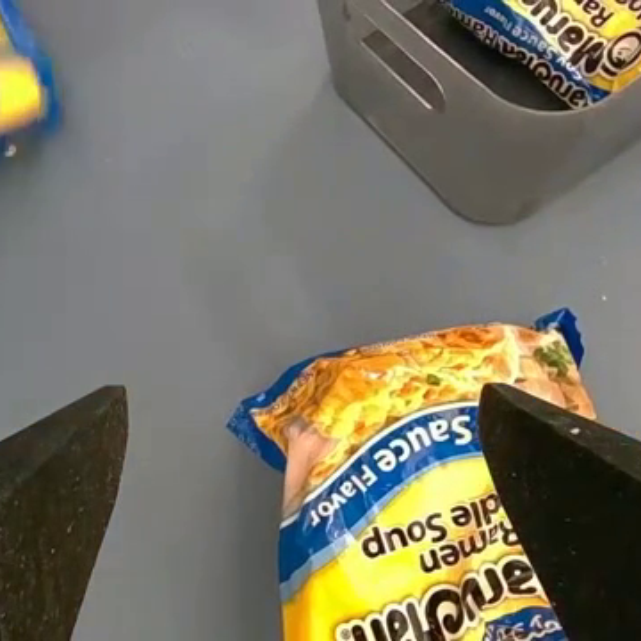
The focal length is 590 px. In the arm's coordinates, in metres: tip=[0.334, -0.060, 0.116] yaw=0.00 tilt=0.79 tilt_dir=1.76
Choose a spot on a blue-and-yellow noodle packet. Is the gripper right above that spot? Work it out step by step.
Blue-and-yellow noodle packet: at (401, 559)
Spot straight below the gripper: (344, 480)
Gap right in the picture ≈ 0.016 m
Gap up in the picture ≈ -0.023 m
Picture right, in the arm's axes = (cos(yaw), sin(yaw)) = (cos(0.00), sin(0.00)) = (1.000, 0.000)
Picture up, in the arm's axes = (-sin(yaw), cos(yaw)) = (0.000, 1.000)
Move = gap right × picture right + gap up × picture up = 0.016 × (1.000, 0.000) + (-0.023) × (0.000, 1.000) = (0.016, -0.023) m
Goal = tip + move = (0.334, -0.060) + (0.016, -0.023) = (0.350, -0.083) m
Distance to move = √(0.016² + (-0.023)²) = 0.028 m
Lined up (within 0.02 m)? 0.028 ≥ 0.02, so no
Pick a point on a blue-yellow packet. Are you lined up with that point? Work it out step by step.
Blue-yellow packet: at (588, 43)
Spot straight below the gripper: (344, 480)
Gap right in the picture ≈ 0.110 m
Gap up in the picture ≈ 0.174 m
Picture right, in the arm's axes = (cos(yaw), sin(yaw)) = (cos(0.00), sin(0.00)) = (1.000, 0.000)
Picture up, in the arm's axes = (-sin(yaw), cos(yaw)) = (0.000, 1.000)
Move = gap right × picture right + gap up × picture up = 0.110 × (1.000, 0.000) + 0.174 × (0.000, 1.000) = (0.110, 0.174) m
Goal = tip + move = (0.334, -0.060) + (0.110, 0.174) = (0.444, 0.114) m
Distance to move = √(0.110² + 0.174²) = 0.206 m
Lined up (within 0.02 m)? 0.206 ≥ 0.02, so no
